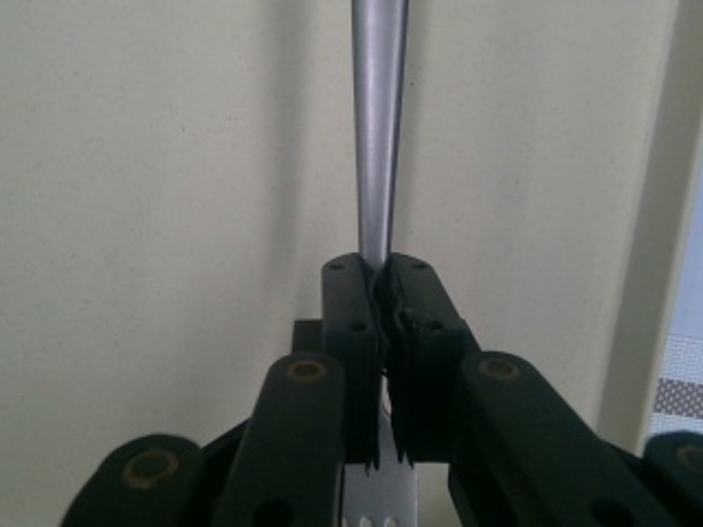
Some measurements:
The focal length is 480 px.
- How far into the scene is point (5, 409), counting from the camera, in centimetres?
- 13.2 cm.
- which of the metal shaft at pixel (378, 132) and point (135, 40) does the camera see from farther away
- Point (135, 40).
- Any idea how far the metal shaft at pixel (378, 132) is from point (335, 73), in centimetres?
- 6.0 cm.
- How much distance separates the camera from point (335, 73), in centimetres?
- 13.7 cm.
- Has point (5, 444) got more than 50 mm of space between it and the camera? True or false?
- True.
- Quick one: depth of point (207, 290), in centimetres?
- 13.7 cm.
